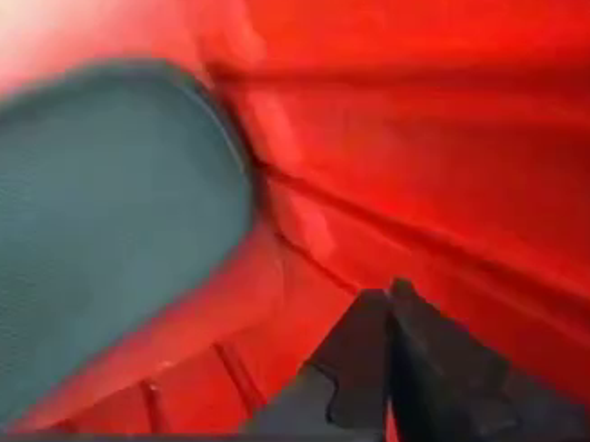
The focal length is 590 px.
Of the spot at <20, 395> and the spot at <468, 206>, is the latter farther from the camera? Yes or no?
no

What's the distance to the spot at <107, 368> from the camera position? Reply in plain English.
Along the camera's viewing axis, the spot at <107, 368> is 215 mm out.

Along the optical axis, what's the offset from the spot at <522, 78> to the spot at <145, 329>? Reply in plain English.
The spot at <145, 329> is farther from the camera than the spot at <522, 78> by 134 mm.

Depth comparison between the spot at <372, 174> and the spot at <547, 211>: which is farther? Reply in plain English.
Depth comparison of the spot at <372, 174> and the spot at <547, 211>: the farther is the spot at <372, 174>.

